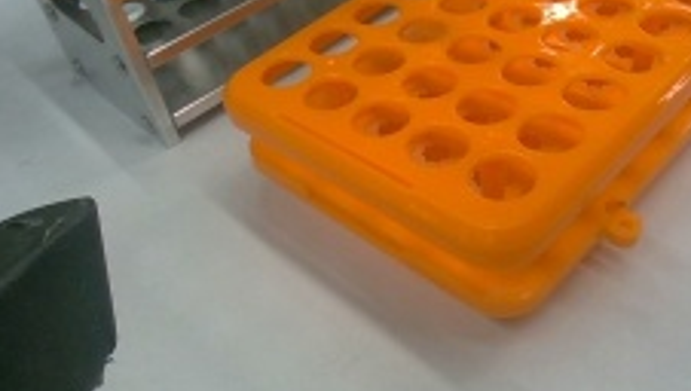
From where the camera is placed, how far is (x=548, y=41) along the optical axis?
222 mm

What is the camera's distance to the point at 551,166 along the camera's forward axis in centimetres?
17.5

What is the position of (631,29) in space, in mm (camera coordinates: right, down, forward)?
(93, -54, 215)

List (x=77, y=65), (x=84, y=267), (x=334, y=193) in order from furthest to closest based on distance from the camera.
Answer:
(x=77, y=65) > (x=334, y=193) > (x=84, y=267)

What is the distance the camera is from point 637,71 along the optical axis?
21.3 centimetres

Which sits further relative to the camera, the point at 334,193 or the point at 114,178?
the point at 114,178

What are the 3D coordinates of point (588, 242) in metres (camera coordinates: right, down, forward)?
(0.073, 0.014, 0.195)

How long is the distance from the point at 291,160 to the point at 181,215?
0.192 ft

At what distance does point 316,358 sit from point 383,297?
3.0cm

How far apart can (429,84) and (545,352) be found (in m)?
0.093

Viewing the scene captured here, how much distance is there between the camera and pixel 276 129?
8.31 inches

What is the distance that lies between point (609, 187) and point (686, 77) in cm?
4.0

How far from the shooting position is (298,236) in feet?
0.790

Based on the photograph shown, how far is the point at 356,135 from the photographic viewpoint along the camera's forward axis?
198 mm

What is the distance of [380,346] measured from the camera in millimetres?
202

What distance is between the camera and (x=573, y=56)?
210 mm

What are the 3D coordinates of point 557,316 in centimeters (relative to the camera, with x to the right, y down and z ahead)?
(6.5, 3.7, 20.0)

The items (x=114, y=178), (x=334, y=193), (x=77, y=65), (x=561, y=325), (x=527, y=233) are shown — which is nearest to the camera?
(x=527, y=233)

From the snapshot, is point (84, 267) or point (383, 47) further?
point (383, 47)

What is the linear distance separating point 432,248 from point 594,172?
4.9cm

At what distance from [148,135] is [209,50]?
48mm

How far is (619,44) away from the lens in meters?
0.212

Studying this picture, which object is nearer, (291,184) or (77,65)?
(291,184)
